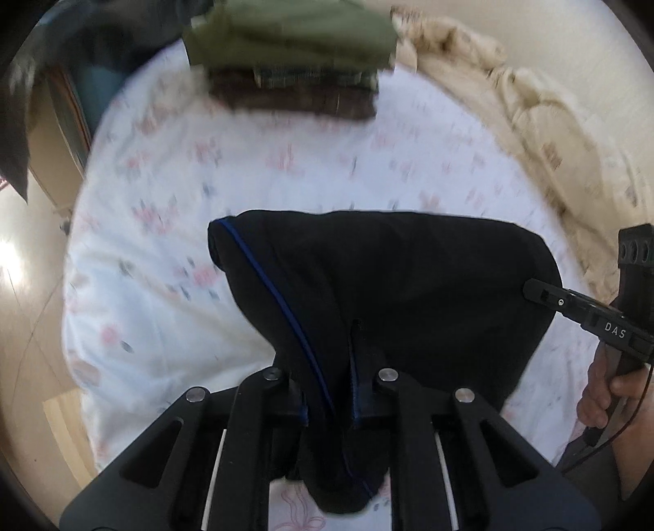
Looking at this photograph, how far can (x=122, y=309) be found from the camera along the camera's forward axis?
15.0cm

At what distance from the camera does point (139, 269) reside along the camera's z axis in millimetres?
172

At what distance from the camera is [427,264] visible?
0.145m

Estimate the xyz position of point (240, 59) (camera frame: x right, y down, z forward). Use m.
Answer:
(-0.107, -0.247, 0.218)

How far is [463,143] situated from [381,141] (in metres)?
0.240

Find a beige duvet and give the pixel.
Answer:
[551, 135]

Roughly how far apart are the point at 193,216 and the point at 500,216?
46.4cm

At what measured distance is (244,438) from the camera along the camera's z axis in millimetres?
52

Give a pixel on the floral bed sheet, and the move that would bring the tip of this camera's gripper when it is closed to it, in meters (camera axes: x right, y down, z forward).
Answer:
(155, 253), offset (-0.153, -0.043, 0.056)

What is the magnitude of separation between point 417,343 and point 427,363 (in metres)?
0.018

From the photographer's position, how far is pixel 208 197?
0.233 m

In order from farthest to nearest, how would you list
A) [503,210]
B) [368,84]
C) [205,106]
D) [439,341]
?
[503,210], [368,84], [205,106], [439,341]

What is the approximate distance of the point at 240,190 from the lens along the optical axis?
0.816 feet

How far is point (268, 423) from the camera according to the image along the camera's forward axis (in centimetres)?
6.5

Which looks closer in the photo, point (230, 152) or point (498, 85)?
point (230, 152)

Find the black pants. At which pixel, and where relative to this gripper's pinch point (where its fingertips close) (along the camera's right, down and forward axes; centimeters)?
(408, 286), offset (4.7, -2.1, 1.1)

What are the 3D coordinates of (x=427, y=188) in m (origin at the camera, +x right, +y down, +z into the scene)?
(0.149, -0.111, 0.346)

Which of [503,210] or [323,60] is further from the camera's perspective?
[503,210]

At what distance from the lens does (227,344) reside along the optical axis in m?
0.179

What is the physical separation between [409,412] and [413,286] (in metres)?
0.091
